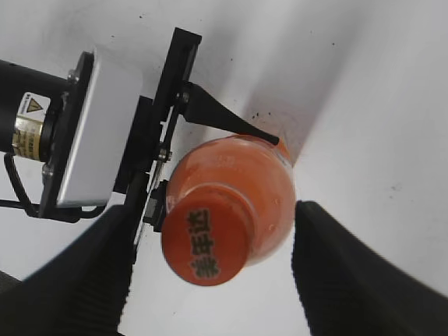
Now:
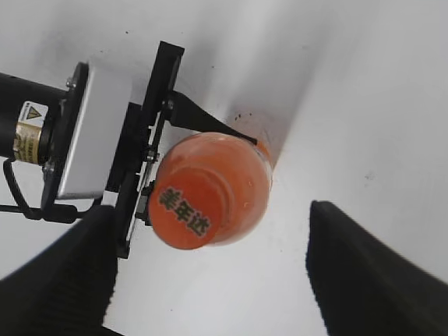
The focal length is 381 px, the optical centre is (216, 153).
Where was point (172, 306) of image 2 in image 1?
[178, 310]
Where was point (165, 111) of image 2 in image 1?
[179, 105]
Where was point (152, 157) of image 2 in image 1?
[164, 156]
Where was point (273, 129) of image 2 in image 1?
[294, 127]
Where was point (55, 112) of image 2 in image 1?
[58, 105]
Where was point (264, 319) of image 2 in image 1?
[275, 328]
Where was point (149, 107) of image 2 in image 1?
[161, 101]
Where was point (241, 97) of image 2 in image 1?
[261, 91]
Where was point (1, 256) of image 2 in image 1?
[3, 249]
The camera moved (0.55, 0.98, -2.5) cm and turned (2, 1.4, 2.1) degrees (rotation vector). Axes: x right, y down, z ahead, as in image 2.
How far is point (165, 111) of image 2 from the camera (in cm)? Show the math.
In image 1: (179, 105)
Lens distortion: small
Without the rotation = (179, 105) rotated by (-2, -1.4, -2.1) degrees = (168, 120)
Disparity in y = 120 - 111 = 9 px, too small to triangulate
Depth by eye ≈ 27.1 cm
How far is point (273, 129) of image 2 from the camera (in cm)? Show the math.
In image 1: (294, 127)
Lens distortion: small
Without the rotation = (294, 127) rotated by (-2, -1.4, -2.1) degrees = (283, 138)
Disparity in x = 283 - 273 = 10 px
Pixels from centre = 283 - 216 = 67 px
Depth = (focal length × move right - pixels from centre × move ahead) / disparity = (381 × 0.55 - 67 × (-2.5)) / 10 = (209.55 - (-167.5)) / 10 = 377.05 / 10 = 37.7 cm
